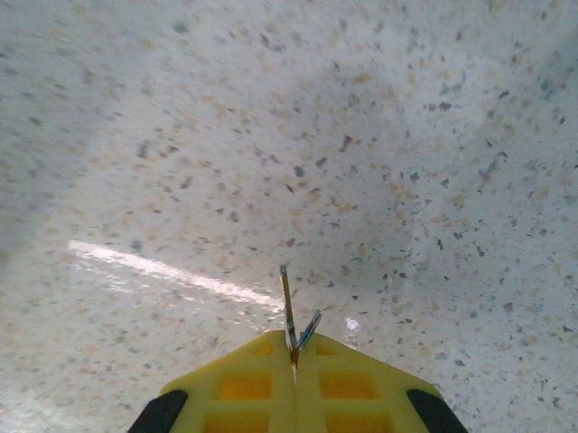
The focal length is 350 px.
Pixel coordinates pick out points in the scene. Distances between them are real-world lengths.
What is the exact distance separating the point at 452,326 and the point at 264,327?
0.062 meters

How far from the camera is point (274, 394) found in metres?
0.063

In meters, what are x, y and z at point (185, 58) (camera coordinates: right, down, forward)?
(-0.029, -0.045, 0.098)

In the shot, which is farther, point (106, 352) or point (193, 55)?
point (106, 352)

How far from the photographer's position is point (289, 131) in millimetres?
101

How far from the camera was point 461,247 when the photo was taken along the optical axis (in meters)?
0.105

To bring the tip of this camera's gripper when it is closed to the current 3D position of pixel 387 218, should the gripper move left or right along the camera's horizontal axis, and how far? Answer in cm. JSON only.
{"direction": "right", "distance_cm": 2.8}

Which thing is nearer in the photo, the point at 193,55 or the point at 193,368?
the point at 193,55

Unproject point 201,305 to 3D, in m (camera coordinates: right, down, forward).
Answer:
(-0.030, 0.029, 0.120)

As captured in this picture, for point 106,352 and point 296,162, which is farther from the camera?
point 106,352

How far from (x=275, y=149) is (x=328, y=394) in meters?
0.065

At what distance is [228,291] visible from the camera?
0.117 m

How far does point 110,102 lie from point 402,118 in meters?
0.084

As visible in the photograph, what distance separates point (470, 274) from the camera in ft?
0.353

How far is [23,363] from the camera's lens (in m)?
0.136

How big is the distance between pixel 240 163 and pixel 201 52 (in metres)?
0.032

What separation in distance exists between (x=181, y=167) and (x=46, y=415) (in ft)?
0.397

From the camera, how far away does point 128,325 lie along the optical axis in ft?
0.412

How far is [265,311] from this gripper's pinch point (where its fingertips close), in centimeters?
2.7

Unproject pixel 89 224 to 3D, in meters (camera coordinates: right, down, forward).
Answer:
(-0.066, 0.001, 0.115)

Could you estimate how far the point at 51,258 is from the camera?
4.76 inches

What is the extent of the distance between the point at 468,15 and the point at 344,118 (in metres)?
0.039

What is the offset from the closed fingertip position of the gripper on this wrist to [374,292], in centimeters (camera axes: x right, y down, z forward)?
(2.5, -1.1, 1.9)

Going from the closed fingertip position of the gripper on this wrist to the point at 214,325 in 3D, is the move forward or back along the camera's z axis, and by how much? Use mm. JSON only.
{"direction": "forward", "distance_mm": 29}

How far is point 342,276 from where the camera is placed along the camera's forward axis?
0.367 feet
